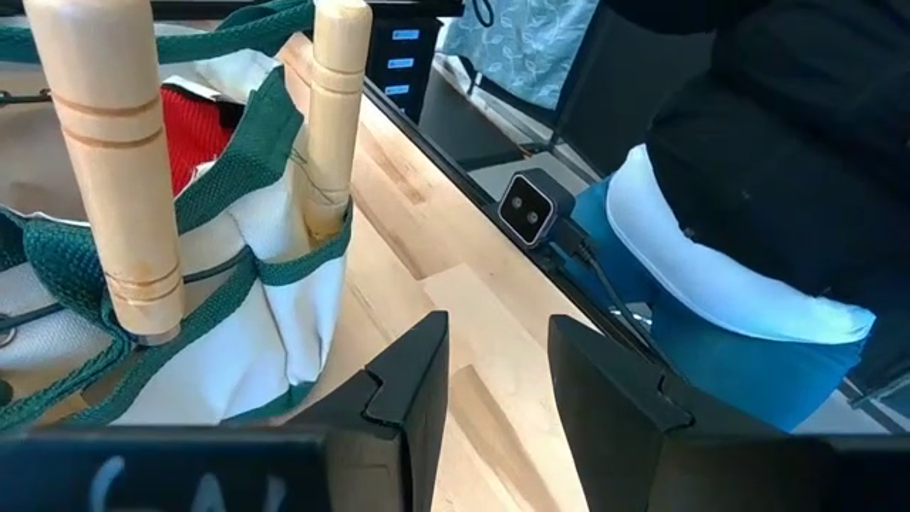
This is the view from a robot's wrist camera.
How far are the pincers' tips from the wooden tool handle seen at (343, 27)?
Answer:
~108 mm
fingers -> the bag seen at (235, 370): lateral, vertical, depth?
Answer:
left by 98 mm, down by 47 mm, forward by 57 mm
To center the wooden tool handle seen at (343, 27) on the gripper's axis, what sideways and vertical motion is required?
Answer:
left by 46 mm, up by 75 mm
